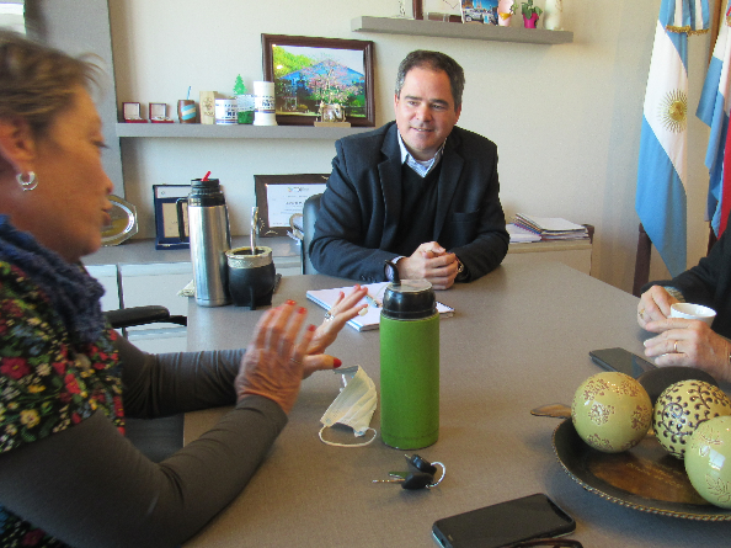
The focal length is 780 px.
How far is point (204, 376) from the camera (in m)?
1.298
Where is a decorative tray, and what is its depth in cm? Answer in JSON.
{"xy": [671, 479], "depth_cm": 103.9}
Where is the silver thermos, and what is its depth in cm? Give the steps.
Position in the image: (208, 241)
Opposite edges: (206, 176), (212, 304)
Apparent size = √((212 − 206)² + (304 − 176)²) = 128 px
Physical size ≈ 28.8 cm
Distance from the camera = focal length × physical size / apparent size = 780 × 28.8 / 128 = 175.5 cm
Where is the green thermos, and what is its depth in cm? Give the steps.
Position in the image: (407, 365)
Opposite edges: (393, 264), (410, 448)
Apparent size = √((410 − 393)² + (448 − 264)²) = 185 px
Physical size ≈ 26.1 cm
Distance from the camera = focal length × physical size / apparent size = 780 × 26.1 / 185 = 110.0 cm
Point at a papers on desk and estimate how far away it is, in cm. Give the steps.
Position in the image: (373, 310)
Opposite edges: (308, 298), (453, 314)
Apparent size = √((453 − 308)² + (314 − 298)²) = 146 px
Physical size ≈ 32.7 cm
Distance from the camera = focal length × physical size / apparent size = 780 × 32.7 / 146 = 174.7 cm
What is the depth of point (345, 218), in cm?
233.3
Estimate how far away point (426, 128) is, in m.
2.348
